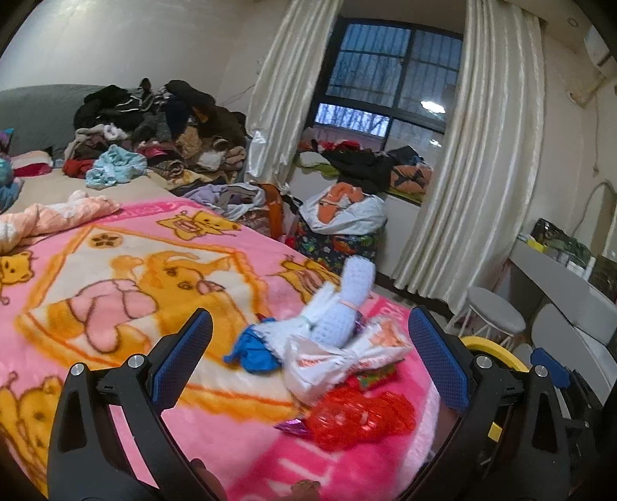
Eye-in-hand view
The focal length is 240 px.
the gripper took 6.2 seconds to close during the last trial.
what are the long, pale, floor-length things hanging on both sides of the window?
they are curtains.
Which of these two is further from the camera: the point at (337, 252), the crumpled blue scrap near (255, 351)? Return JSON.
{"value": "point at (337, 252)"}
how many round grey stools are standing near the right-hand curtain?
there is one round grey stool.
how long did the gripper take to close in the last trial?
6.2 seconds
In this picture, how far from the camera is the point at (377, 263)? Measure in m. No need to be exact. Return JSON.
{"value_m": 1.7}
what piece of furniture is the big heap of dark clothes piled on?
bed
